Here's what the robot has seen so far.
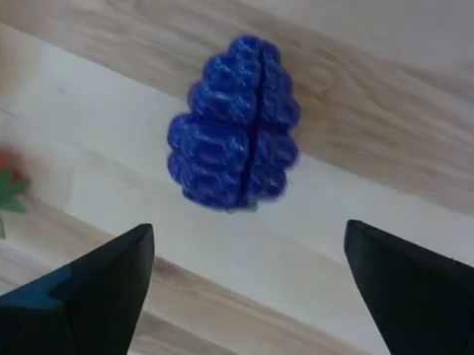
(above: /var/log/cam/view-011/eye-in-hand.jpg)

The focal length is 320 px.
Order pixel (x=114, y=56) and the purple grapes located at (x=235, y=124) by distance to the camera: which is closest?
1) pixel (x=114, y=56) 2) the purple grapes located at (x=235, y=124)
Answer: 2)
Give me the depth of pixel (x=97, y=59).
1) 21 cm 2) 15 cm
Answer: 2)
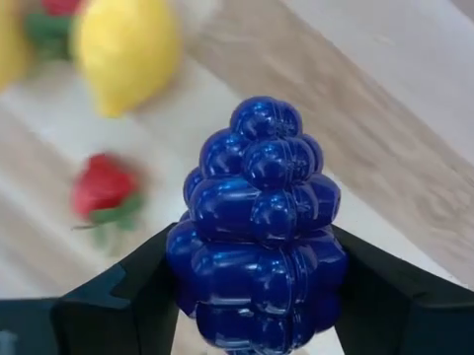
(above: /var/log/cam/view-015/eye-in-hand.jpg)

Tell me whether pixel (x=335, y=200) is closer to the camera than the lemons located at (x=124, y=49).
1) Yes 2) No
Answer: 1)
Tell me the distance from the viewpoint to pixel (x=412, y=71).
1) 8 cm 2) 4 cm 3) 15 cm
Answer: 3)
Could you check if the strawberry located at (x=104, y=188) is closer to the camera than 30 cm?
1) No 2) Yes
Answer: 2)
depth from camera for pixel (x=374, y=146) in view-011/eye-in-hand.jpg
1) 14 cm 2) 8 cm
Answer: 1)
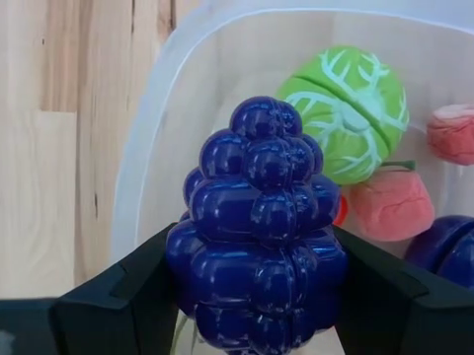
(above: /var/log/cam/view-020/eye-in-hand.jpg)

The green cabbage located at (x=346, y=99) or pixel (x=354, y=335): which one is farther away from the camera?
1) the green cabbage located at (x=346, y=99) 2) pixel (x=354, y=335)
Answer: 1)
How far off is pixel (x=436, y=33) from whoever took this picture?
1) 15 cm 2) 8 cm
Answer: 1)
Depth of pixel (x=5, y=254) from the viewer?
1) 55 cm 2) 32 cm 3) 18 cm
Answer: 3)
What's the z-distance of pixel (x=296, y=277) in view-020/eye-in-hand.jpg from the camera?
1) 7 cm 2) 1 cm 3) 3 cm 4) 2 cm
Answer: 1)
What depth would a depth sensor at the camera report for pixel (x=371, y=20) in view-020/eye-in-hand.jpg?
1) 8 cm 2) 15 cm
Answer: 2)
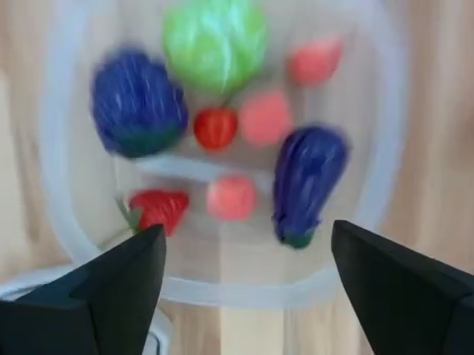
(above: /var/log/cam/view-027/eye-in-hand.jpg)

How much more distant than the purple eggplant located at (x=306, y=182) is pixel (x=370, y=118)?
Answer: 3 cm
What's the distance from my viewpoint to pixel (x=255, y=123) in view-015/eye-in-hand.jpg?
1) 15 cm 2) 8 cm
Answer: 2)
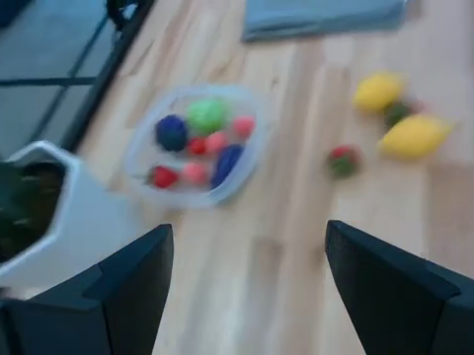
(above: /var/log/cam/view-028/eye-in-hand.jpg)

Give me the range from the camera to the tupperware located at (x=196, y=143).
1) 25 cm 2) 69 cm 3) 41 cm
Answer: 3)
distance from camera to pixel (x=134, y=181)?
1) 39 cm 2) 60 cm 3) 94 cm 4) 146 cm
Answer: 1)
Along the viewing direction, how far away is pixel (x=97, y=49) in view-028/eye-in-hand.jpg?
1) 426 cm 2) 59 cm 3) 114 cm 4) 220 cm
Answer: 4)
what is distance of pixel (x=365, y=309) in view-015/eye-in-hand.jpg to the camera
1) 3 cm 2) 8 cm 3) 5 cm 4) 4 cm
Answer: 2)
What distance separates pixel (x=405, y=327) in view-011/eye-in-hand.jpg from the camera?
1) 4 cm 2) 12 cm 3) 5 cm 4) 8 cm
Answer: 4)
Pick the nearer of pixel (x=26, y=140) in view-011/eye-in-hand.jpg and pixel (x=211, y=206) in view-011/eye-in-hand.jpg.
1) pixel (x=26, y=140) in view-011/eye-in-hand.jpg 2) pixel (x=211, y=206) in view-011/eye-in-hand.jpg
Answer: 2)
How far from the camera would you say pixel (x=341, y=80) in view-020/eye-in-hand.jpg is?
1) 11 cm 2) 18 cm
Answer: 1)
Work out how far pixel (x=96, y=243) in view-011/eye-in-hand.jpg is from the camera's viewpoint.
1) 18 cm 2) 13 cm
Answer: 1)
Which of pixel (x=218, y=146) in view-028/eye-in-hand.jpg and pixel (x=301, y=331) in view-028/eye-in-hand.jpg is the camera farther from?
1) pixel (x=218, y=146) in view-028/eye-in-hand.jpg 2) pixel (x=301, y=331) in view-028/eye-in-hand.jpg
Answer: 1)
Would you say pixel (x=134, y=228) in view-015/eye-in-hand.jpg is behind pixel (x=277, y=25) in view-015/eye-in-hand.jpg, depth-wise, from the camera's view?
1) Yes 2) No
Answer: 1)
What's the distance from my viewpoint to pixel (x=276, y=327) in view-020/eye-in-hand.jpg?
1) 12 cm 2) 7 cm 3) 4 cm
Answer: 2)
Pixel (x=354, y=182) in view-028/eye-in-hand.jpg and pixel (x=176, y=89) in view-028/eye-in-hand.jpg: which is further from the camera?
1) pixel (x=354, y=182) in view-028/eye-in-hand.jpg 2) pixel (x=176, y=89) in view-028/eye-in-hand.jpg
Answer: 2)
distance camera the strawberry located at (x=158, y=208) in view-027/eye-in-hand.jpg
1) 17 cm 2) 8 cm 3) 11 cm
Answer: 1)
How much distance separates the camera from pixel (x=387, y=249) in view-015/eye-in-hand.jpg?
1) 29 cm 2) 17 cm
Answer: 2)
